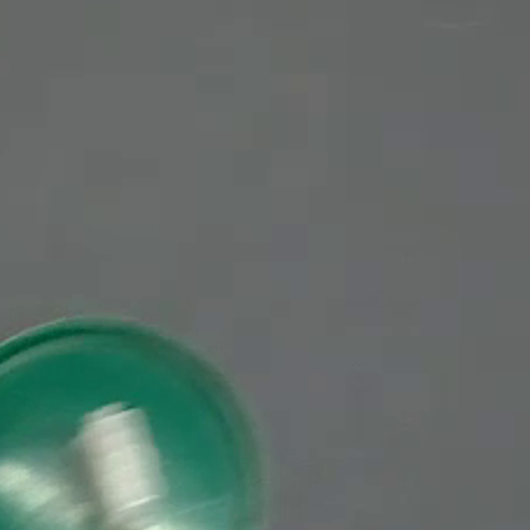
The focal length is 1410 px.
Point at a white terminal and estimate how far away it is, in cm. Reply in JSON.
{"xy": [124, 465], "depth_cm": 36.7}
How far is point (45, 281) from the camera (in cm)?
38.5
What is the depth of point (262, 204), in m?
0.400
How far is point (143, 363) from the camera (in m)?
0.379
